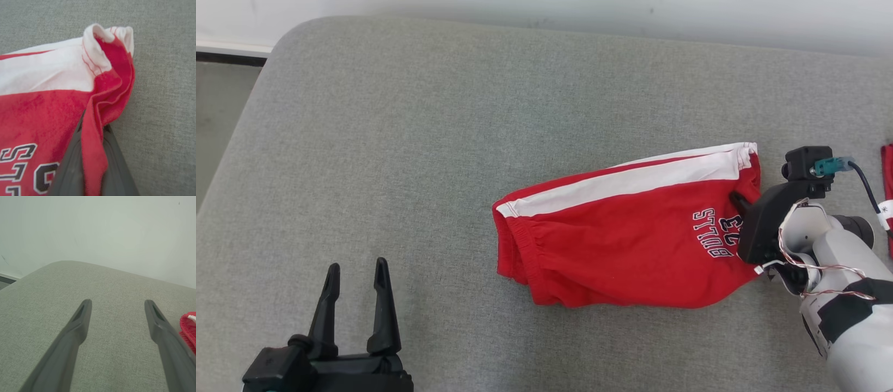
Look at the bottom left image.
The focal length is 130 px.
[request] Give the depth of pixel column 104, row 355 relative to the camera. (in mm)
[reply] 192 mm
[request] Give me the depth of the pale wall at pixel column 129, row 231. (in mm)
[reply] 559 mm
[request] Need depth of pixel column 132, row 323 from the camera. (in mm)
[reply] 239 mm
